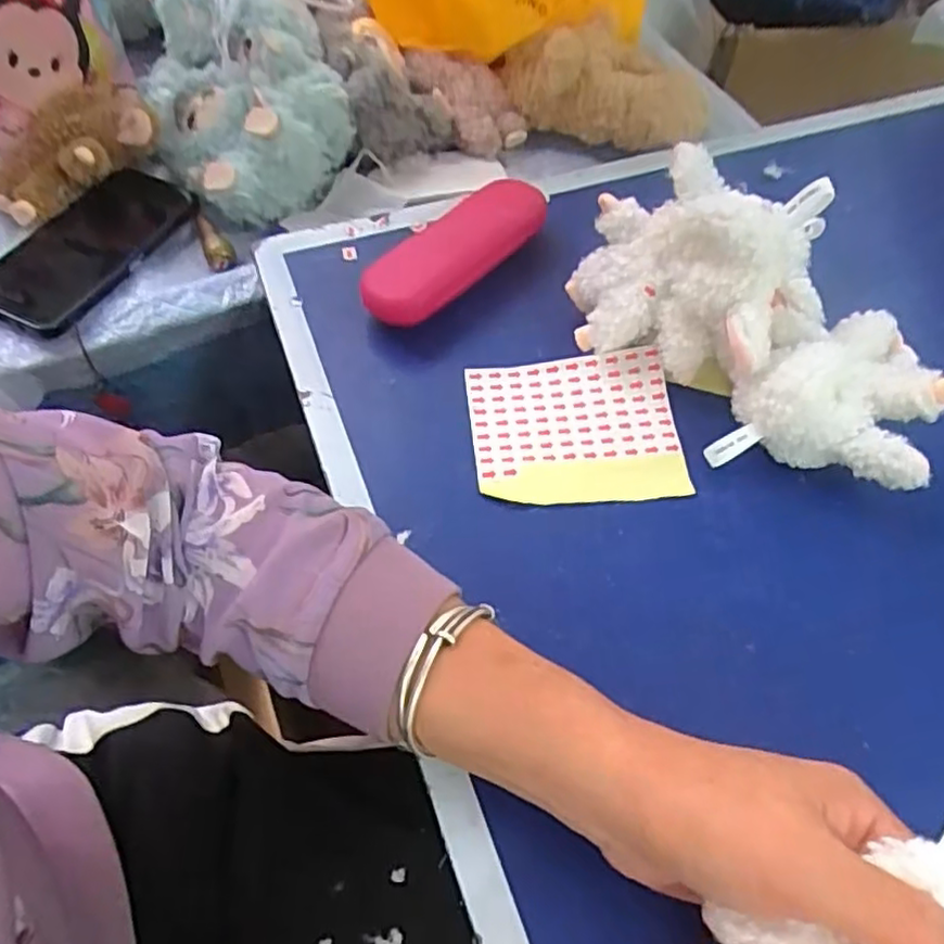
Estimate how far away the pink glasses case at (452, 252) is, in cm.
47.6
